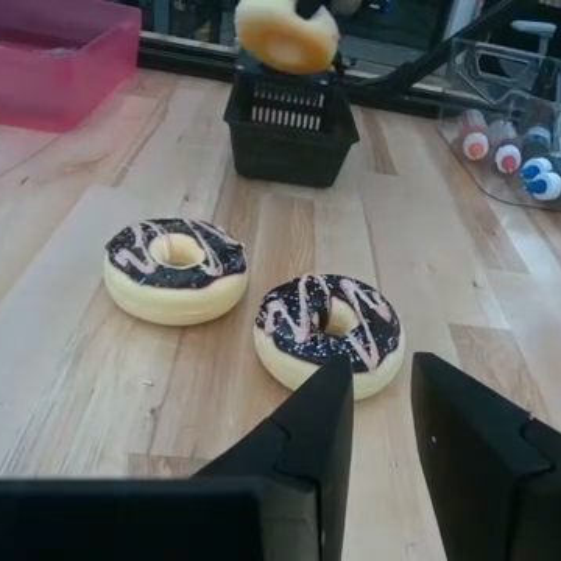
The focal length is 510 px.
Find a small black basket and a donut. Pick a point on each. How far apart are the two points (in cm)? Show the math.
Small black basket: pixel (309, 103), depth ≈ 54.8 cm
Donut: pixel (176, 265), depth ≈ 29.8 cm
Gap in the image plane ≈ 19.6 cm
Depth gap = 54.8 − 29.8 = 25.0 cm
Distance = √(gap in the image plane² + depth gap²) = √(19.6² + 25.0²) = 31.8 cm
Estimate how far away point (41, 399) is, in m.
0.23
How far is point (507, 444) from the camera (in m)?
0.07
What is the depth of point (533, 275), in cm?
41.1
